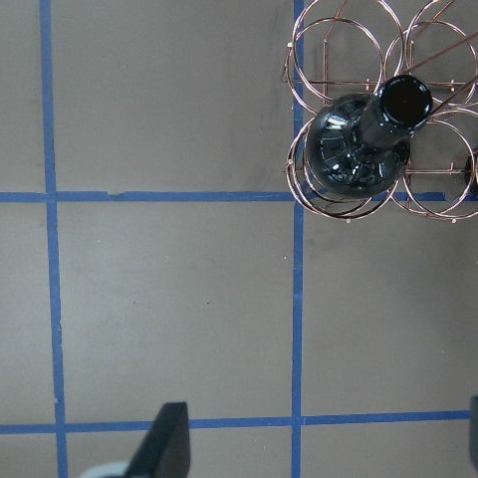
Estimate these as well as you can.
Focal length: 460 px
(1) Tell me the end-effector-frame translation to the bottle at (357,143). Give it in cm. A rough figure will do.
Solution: 3 centimeters to the right; 10 centimeters up; 13 centimeters forward
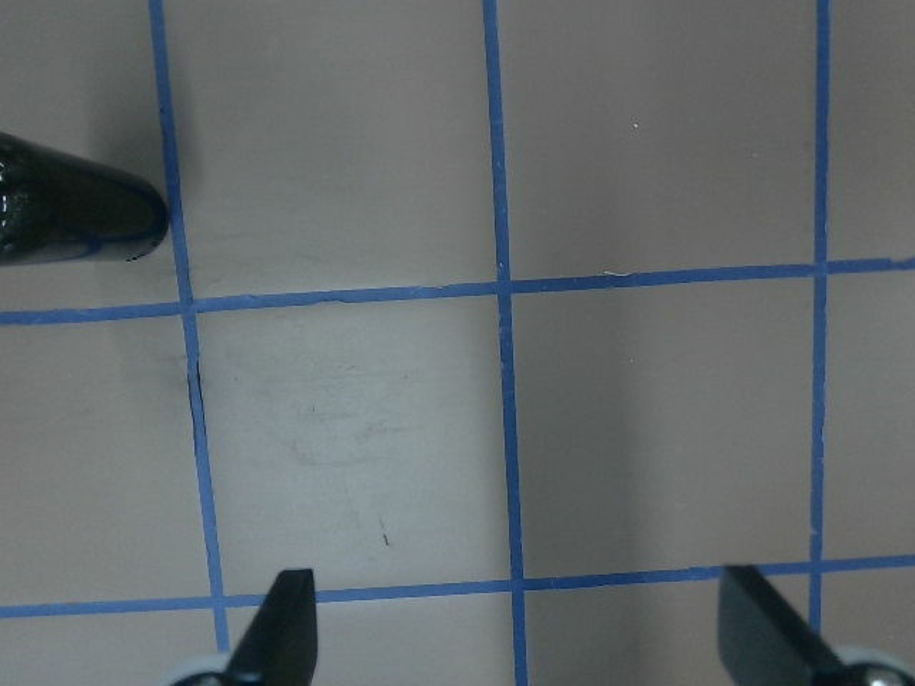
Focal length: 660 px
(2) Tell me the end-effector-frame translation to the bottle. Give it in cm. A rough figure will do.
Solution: 23 centimeters to the left; 11 centimeters up; 22 centimeters forward
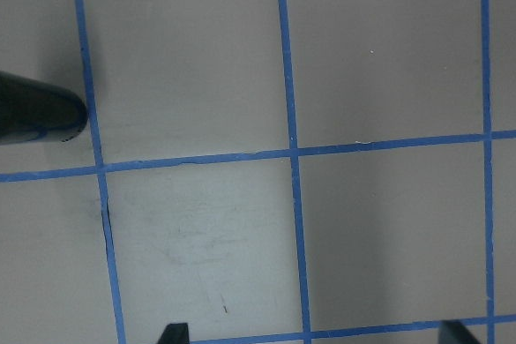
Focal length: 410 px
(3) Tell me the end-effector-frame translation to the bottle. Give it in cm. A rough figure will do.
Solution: 25 centimeters to the left; 10 centimeters up; 24 centimeters forward
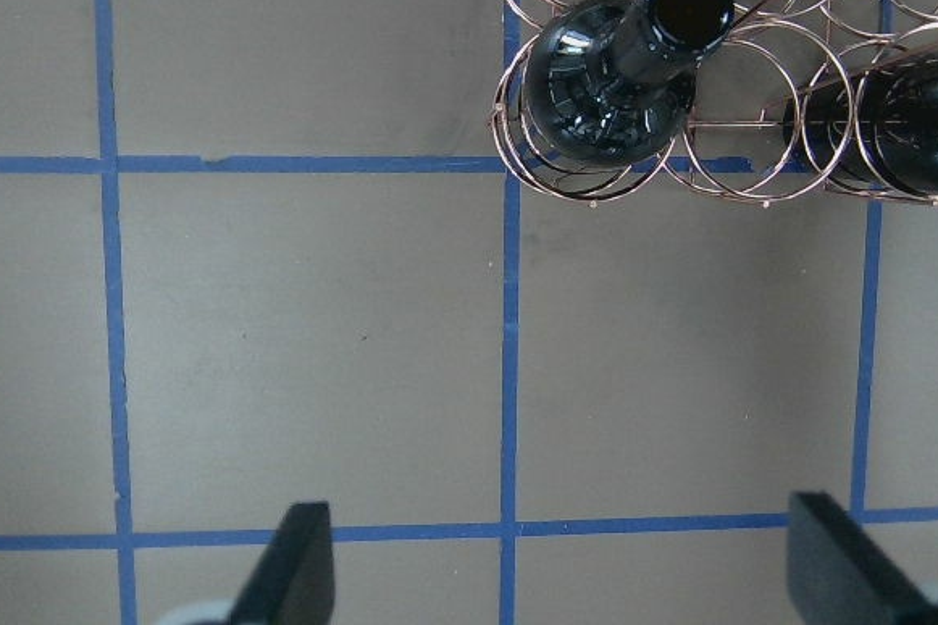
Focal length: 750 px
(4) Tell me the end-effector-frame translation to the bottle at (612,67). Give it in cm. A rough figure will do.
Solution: 3 centimeters to the right; 11 centimeters up; 12 centimeters forward
